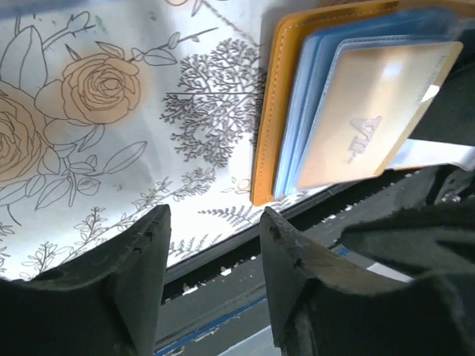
Nudging the gold plastic credit card at pixel (385, 82) sideways with fingers on its right side in the camera's view: toward the gripper or away from the gripper?
toward the gripper
If the gold plastic credit card at pixel (385, 82) were removed, would the number of items to the right of the gripper, from the camera's view, go down?
yes
